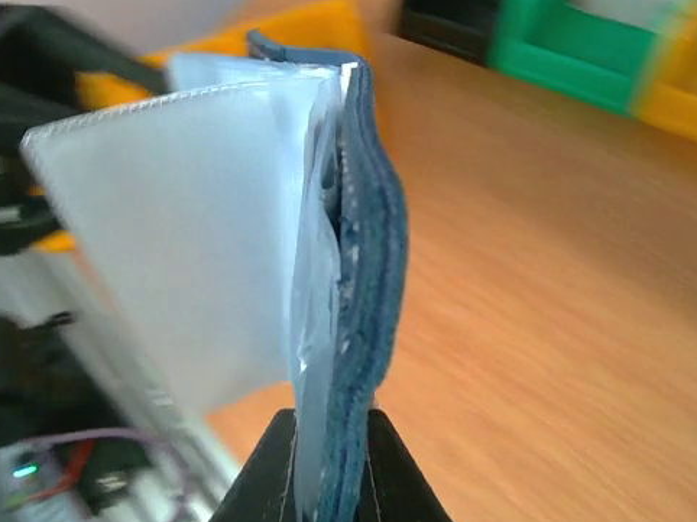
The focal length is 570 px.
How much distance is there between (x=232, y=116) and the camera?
12.0 cm

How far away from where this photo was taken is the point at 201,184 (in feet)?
0.41

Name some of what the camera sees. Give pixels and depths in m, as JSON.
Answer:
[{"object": "slate blue-grey folding card holder", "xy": [366, 227], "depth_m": 0.072}]

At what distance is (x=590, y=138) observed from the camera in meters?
0.47

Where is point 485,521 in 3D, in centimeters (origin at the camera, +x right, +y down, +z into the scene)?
(9.1, 17.3, 38.7)

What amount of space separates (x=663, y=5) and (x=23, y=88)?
47.1 centimetres

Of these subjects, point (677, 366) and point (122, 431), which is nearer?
point (677, 366)

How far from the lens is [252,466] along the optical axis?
0.07 m

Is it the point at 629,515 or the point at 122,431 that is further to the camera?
the point at 122,431

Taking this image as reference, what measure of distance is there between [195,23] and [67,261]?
0.36 metres

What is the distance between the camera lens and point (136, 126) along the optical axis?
0.12 metres

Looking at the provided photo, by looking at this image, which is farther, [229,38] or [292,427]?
[229,38]

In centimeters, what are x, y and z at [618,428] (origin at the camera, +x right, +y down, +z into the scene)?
(17.8, 11.0, 38.5)

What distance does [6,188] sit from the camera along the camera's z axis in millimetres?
193

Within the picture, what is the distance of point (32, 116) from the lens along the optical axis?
0.18m

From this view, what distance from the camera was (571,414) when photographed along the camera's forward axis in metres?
0.40

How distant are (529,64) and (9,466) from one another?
0.58m
